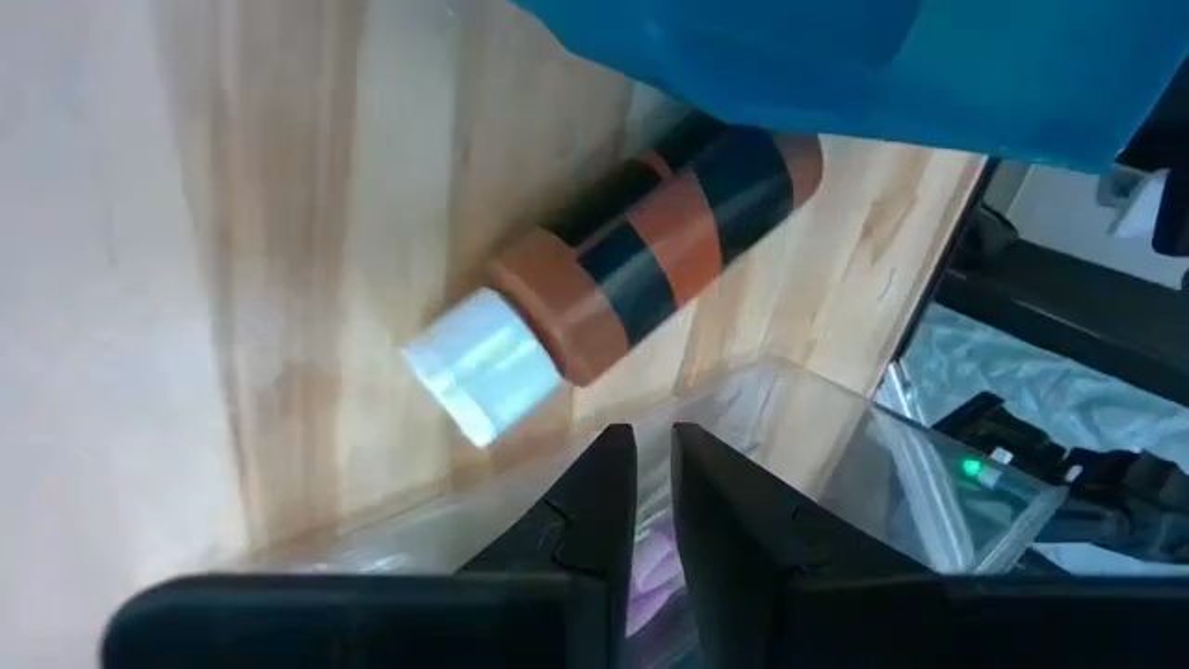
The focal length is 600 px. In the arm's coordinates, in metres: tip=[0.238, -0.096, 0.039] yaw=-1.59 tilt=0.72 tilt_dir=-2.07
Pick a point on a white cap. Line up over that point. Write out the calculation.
White cap: at (480, 363)
Going straight down, the gripper lands at: (585, 384)
Offset right in the picture ≈ -0.017 m
Offset up in the picture ≈ 0.008 m
Picture right, in the arm's axes = (cos(yaw), sin(yaw)) = (cos(-1.59), sin(-1.59)) = (-0.019, -1.000)
Picture up, in the arm's axes = (-sin(yaw), cos(yaw)) = (1.000, -0.019)
Move = offset right × picture right + offset up × picture up = -0.017 × (-0.019, -1.000) + 0.008 × (1.000, -0.019) = (0.008, 0.017) m
Goal = tip + move = (0.238, -0.096) + (0.008, 0.017) = (0.246, -0.079) m
Length of the move = √(0.008² + 0.017²) = 0.019 m
Already lined up (within 0.02 m)? 0.019 < 0.02, so yes
